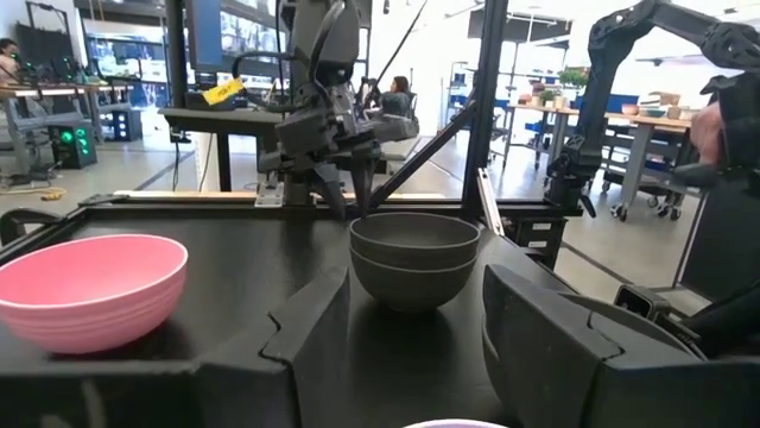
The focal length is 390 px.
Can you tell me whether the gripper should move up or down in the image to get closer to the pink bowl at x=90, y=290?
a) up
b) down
b
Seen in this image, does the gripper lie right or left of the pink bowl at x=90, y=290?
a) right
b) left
a
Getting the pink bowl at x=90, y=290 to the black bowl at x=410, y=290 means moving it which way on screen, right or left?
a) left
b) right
b
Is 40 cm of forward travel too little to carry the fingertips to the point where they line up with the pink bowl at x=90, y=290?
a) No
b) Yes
a
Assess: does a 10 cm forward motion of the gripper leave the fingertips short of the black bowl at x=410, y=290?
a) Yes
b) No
a
